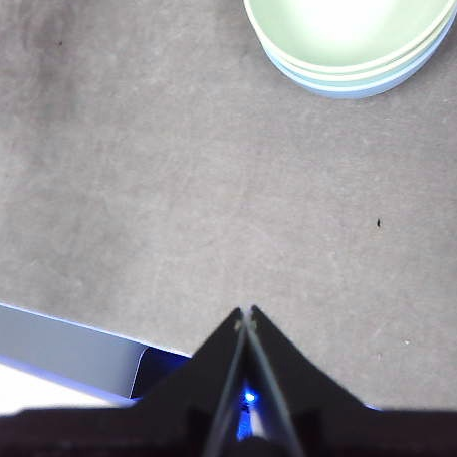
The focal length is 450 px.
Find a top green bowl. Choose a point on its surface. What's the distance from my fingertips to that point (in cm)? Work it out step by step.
Where the fingertips would meet: pixel (246, 318), depth ≈ 13.4 cm
Top green bowl: pixel (331, 32), depth ≈ 36.2 cm
Forward = object depth − fingertip depth = 36.2 − 13.4 = 22.8 cm
Right of the fingertips ≈ 6.8 cm
Down from the fingertips ≈ -18.4 cm
Distance = √(forward² + right² + down²) = √(22.8² + 6.8² + (-18.4)²) = 30.1 cm
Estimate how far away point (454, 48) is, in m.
0.34
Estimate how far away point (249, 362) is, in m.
0.11
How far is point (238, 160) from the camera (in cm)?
37.3
